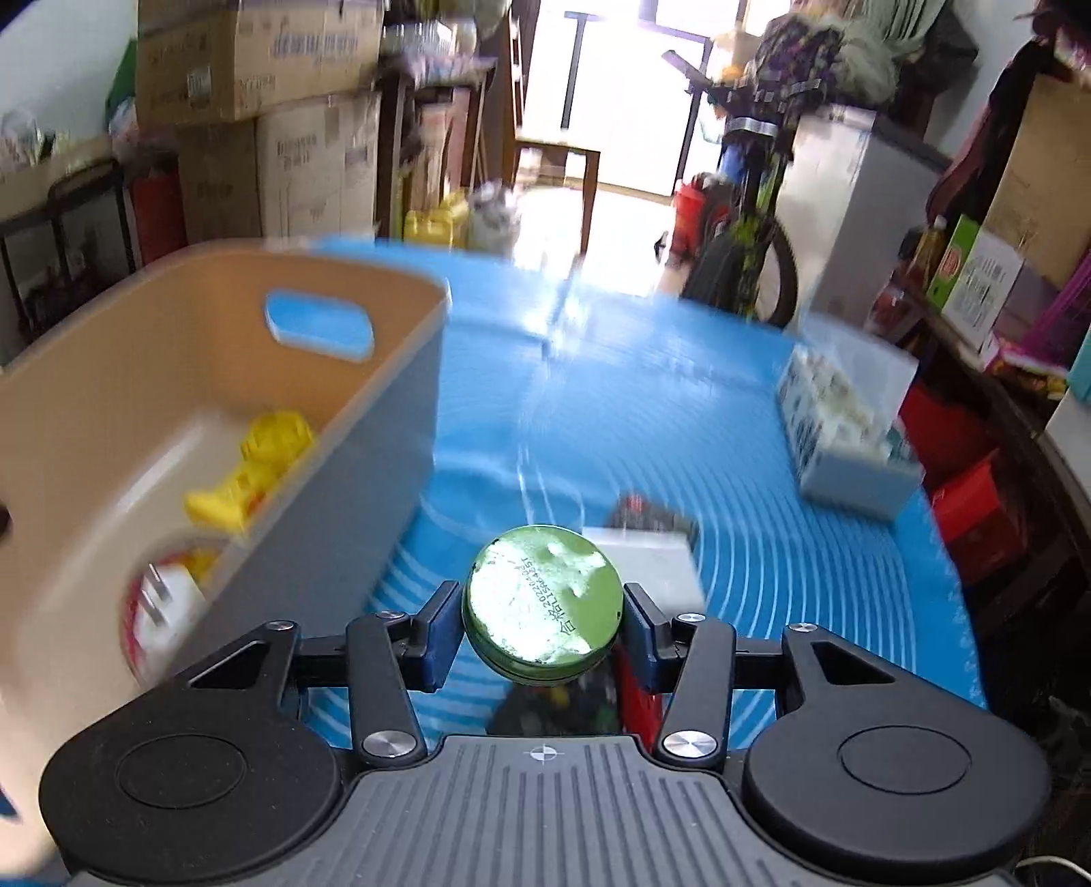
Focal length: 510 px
**Question:** In 'the tissue pack at (846, 422) is ___ the camera than the green lid at (542, 602)', which phrase, closer to or farther from, would make the sentence wrong? Format: JSON
**Answer:** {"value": "closer to"}

**Question:** If you cut the photo vertically between the green lid at (542, 602) and the tissue pack at (846, 422), would the tissue pack at (846, 422) be on the left-hand piece? Format: JSON
**Answer:** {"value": "no"}

**Question:** Which side of the image is free of the bin at (223, 327), left or right? Format: JSON
**Answer:** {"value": "right"}

**Question:** If this photo were flipped vertically, which side of the tissue pack at (846, 422) would the green lid at (542, 602) appear on, left or right? Format: JSON
**Answer:** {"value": "left"}

**Question:** After applying np.flipud to the image, which would appear lower, the green lid at (542, 602) or the tissue pack at (846, 422)? Format: JSON
**Answer:** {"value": "the tissue pack"}

